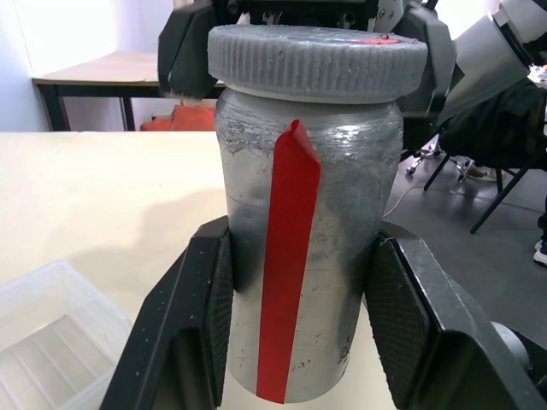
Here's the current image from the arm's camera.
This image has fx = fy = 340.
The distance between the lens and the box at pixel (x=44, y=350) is 10.3 in.
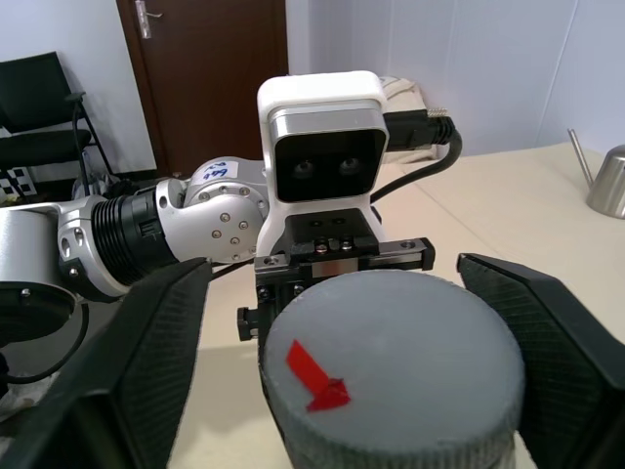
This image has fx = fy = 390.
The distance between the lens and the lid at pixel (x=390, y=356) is 2.8 in.
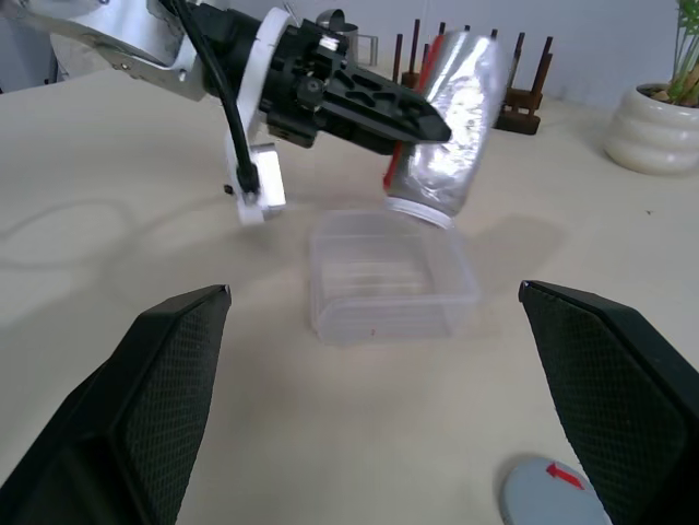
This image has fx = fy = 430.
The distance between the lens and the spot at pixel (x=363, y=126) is 8.9 in.
